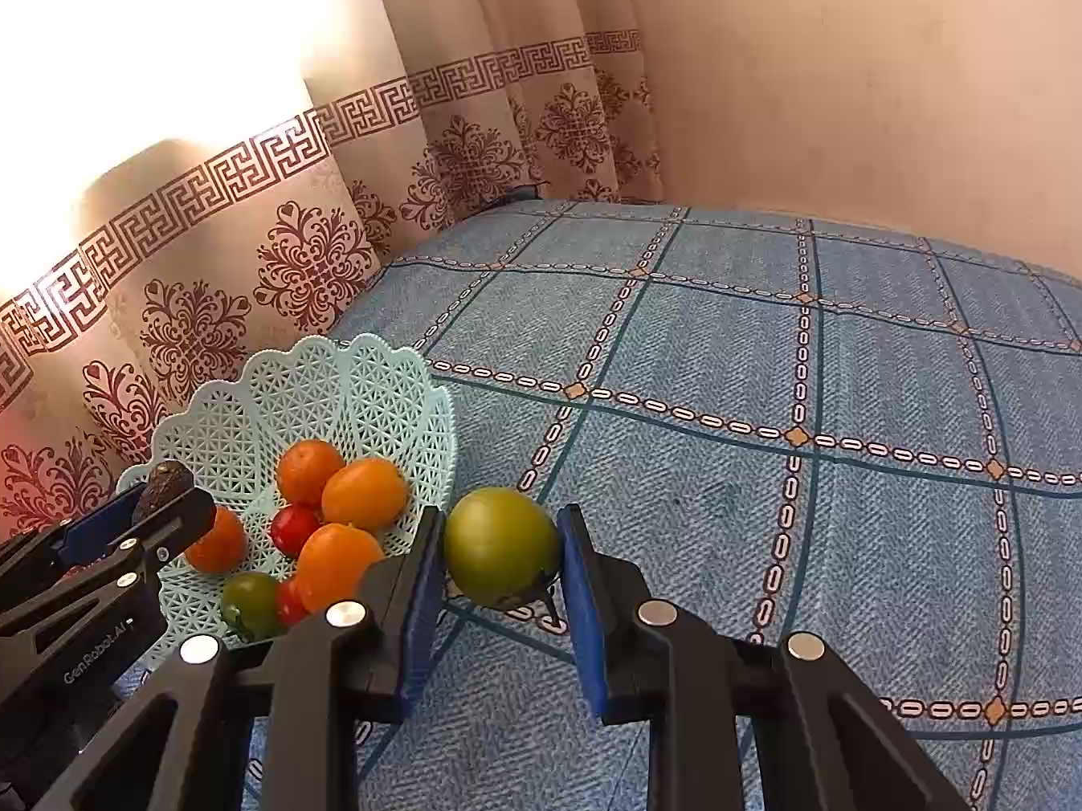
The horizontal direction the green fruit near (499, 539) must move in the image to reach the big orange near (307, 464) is left.
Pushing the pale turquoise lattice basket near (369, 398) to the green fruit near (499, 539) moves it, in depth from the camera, closer
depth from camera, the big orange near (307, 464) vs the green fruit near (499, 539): farther
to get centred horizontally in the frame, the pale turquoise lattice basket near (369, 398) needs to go right.
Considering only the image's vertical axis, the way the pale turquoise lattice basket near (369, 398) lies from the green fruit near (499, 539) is up.
